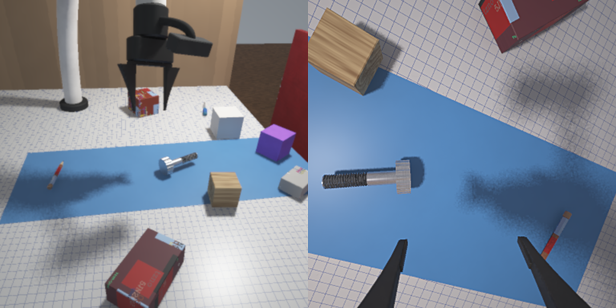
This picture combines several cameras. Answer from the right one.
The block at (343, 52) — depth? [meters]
0.187 m

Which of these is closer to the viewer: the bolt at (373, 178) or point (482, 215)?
The bolt at (373, 178)

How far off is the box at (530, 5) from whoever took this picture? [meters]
0.244 m

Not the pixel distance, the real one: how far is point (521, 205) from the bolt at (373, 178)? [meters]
0.204 m

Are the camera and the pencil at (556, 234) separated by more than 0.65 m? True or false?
False

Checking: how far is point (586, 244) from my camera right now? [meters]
0.343 m

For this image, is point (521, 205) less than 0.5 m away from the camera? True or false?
True

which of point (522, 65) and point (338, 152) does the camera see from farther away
Point (522, 65)

